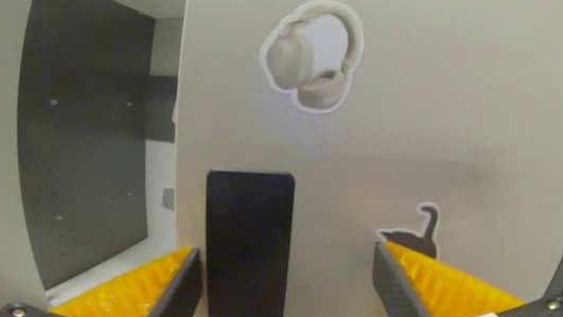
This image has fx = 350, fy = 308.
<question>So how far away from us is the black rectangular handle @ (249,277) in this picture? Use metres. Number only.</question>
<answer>0.159</answer>
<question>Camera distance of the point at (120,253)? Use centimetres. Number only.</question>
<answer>49.6</answer>
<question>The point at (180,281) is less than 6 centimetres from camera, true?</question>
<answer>nope</answer>
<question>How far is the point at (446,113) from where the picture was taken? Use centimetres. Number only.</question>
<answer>14.1</answer>
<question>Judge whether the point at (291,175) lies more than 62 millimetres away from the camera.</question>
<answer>yep</answer>
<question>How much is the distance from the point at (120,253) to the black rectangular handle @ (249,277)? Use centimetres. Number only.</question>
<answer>43.3</answer>
